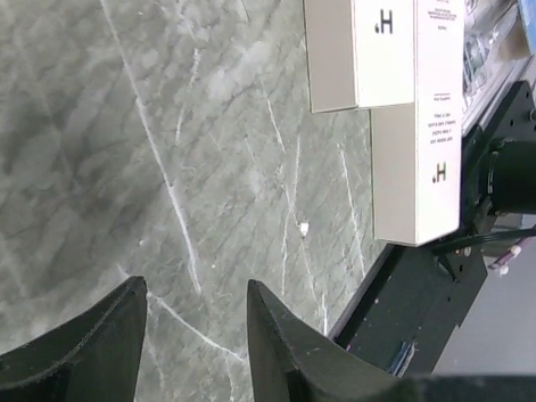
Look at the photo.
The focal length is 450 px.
Camera distance of the white box @ column 357, row 0, in mm? No need to be exact.
=> about 227 millimeters
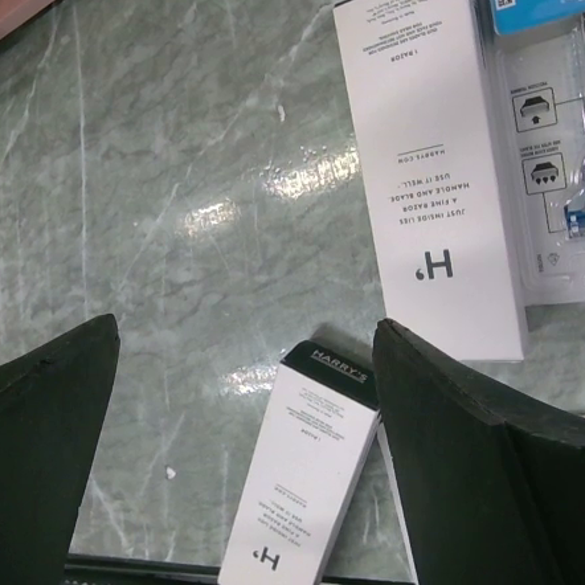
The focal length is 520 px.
Camera distance of the white box @ column 418, row 91, in mm? No need to be exact.
=> about 217 millimeters
